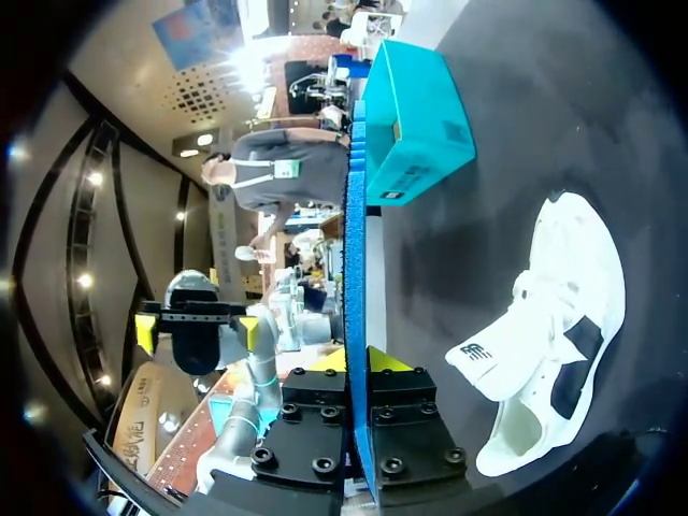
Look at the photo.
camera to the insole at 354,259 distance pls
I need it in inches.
3.1 inches
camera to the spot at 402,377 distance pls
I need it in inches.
3.3 inches
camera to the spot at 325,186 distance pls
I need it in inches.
43.0 inches
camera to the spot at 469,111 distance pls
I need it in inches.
11.9 inches
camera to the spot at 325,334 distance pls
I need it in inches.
76.9 inches
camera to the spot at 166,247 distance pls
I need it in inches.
185.8 inches
